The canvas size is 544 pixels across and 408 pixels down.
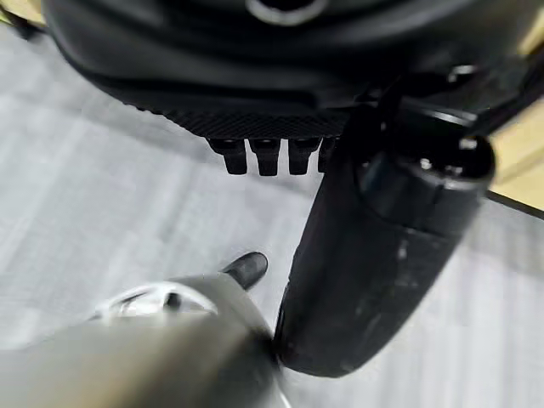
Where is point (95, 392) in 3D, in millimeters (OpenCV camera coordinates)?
(-51, 48, 69)

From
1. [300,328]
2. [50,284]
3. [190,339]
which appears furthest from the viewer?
[50,284]

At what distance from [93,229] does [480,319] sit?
0.99 m

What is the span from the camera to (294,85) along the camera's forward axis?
0.05 metres

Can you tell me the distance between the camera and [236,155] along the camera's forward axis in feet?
0.42

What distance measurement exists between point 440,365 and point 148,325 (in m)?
0.76

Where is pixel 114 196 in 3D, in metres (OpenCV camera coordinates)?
(-0.421, -0.044, 0.639)

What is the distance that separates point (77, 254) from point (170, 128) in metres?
0.38

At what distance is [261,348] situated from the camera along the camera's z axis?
0.10 metres

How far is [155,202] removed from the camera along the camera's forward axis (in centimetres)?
64.6

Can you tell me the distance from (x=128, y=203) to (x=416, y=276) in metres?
0.72

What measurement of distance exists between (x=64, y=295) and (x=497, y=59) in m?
0.77

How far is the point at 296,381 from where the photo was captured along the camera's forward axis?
1.888 ft

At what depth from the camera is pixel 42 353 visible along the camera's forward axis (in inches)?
3.59

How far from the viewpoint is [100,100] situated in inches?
27.77

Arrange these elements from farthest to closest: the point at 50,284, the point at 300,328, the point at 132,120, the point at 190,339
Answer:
the point at 132,120 → the point at 50,284 → the point at 190,339 → the point at 300,328

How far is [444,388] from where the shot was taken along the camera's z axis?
0.61 m

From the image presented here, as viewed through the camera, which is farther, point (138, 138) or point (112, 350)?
point (138, 138)

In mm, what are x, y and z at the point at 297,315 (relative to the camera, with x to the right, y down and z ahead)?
(3, 27, 70)

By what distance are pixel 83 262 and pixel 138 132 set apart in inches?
13.81

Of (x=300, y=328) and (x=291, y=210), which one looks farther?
(x=291, y=210)

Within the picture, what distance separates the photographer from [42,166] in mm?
639

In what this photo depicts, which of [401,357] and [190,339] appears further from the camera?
[401,357]
